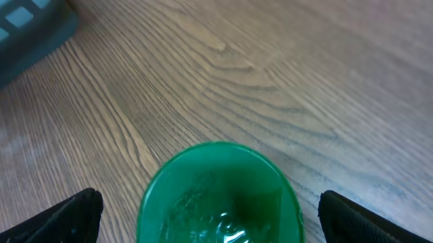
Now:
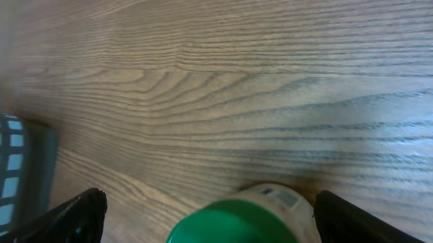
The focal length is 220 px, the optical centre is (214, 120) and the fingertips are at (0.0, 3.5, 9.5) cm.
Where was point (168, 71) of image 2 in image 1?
[253, 67]
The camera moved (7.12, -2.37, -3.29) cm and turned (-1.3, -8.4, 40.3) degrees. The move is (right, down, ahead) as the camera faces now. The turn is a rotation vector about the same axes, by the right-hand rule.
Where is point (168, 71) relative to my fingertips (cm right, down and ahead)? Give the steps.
Same point in image 1: (253, 67)
Lens distortion: small
With the camera's turn undone = (253, 67) rotated by (1.3, 8.4, -40.3) degrees = (238, 37)
Disparity in x = 238 - 168 = 70 px
Pixels from centre = 238 - 214 = 24 px
Depth = (focal length * move right - pixels from centre * move ahead) / disparity = (220 * 7.12 - 24 * (-3.29)) / 70 = (1566.4 - (-78.96)) / 70 = 1645.36 / 70 = 23.5 cm
Right of the camera = (x - centre x) * depth / focal length = (168 - 214) * 23.5 / 220 = -4.9 cm
Down from the camera = (y - centre y) * depth / focal length = (71 - 120) * 23.5 / 220 = -5.2 cm
Offset = (right, down, depth) - fingertips = (-4.9, -5.2, 23.5) - (0.0, 3.5, 9.5) = (-4.9, -8.7, 14.0) cm
Between the fingers? no
